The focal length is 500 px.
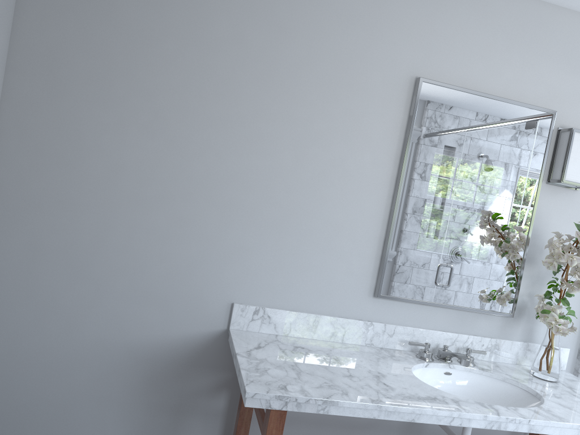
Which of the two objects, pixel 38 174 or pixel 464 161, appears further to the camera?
pixel 464 161

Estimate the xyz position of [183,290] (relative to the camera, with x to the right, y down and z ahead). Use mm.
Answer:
(-438, 302, 2070)

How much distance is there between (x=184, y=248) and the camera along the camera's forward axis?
6.74 feet

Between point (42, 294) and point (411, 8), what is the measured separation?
1922 mm

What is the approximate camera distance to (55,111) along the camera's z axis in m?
1.92

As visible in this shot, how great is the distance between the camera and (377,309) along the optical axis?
2.25 m

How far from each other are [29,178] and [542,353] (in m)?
2.27

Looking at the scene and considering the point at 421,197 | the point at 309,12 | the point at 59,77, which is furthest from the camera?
the point at 421,197

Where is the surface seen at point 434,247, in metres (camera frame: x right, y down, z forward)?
(0.65, 0.14, 2.25)

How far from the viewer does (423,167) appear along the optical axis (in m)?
2.21

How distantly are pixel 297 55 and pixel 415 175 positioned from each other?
724mm

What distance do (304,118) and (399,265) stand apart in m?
0.77

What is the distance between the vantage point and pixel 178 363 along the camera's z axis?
209cm

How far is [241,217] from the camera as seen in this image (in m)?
2.09

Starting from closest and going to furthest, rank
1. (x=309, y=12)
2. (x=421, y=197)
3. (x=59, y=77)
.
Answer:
1. (x=59, y=77)
2. (x=309, y=12)
3. (x=421, y=197)

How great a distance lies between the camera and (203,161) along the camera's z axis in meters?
2.04

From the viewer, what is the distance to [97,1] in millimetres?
1913

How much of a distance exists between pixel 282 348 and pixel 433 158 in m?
1.05

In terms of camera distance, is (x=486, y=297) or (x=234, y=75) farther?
(x=486, y=297)

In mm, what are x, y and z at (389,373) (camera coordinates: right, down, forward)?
(380, 593, 1909)

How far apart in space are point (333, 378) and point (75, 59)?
1.52 metres

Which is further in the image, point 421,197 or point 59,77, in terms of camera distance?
point 421,197

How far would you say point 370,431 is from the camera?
2290mm
